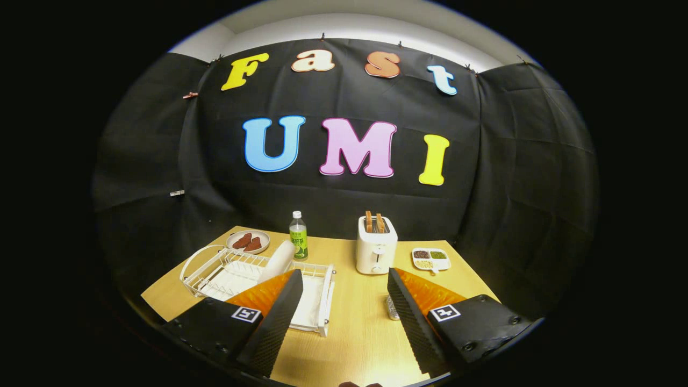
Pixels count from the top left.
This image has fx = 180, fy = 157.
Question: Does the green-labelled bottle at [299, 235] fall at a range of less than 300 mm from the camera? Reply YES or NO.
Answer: NO

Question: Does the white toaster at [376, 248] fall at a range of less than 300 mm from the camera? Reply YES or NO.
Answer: NO

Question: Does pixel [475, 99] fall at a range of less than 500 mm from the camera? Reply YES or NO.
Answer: NO

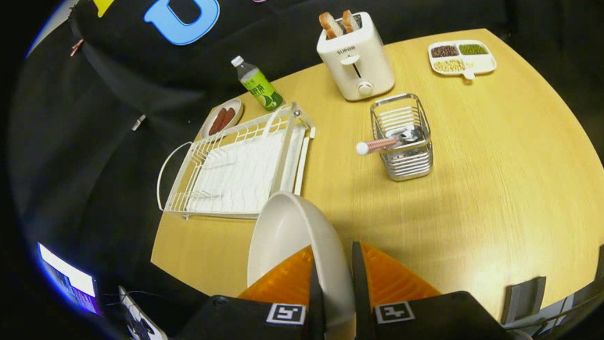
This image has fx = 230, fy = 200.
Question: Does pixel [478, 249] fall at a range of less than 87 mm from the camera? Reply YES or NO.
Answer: NO

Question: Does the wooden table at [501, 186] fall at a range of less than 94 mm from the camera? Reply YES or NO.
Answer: NO

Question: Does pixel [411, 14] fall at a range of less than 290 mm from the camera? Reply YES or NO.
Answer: NO

